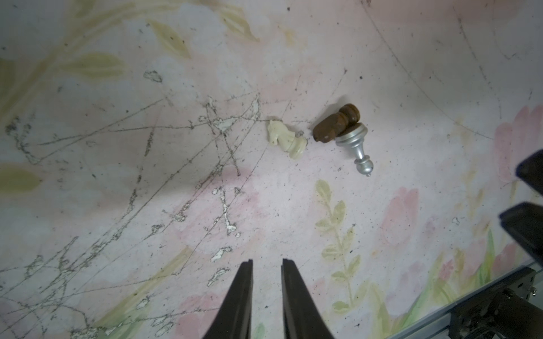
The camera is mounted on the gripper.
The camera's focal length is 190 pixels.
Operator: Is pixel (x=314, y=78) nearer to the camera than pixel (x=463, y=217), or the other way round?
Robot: Pixel (x=314, y=78).
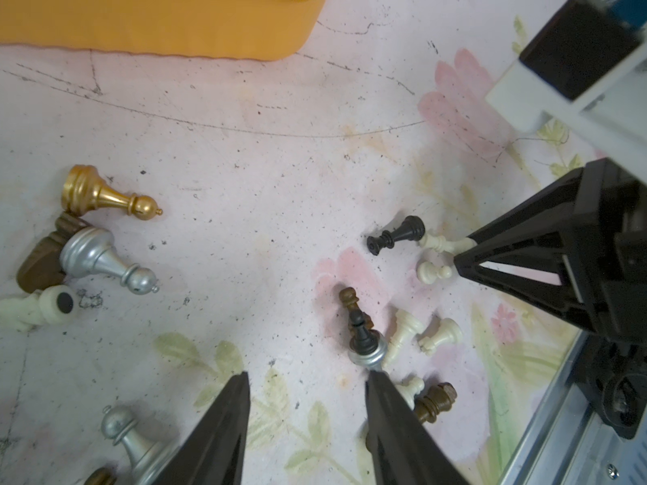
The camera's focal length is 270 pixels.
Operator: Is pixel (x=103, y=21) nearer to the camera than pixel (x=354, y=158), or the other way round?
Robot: Pixel (x=103, y=21).
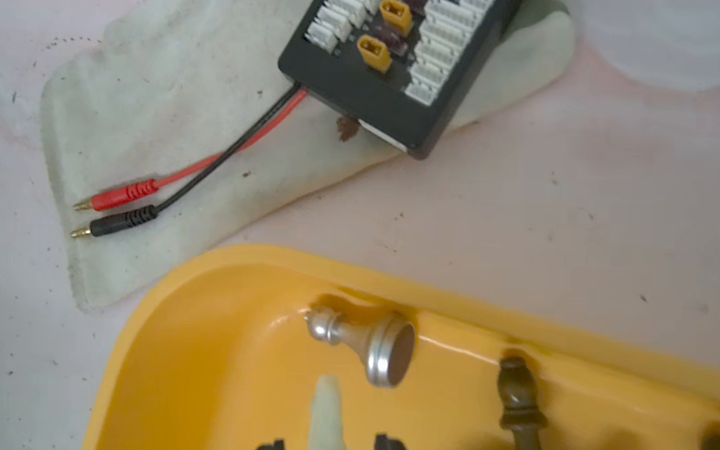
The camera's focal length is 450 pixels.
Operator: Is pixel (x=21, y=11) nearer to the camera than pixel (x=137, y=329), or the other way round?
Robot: Pixel (x=137, y=329).
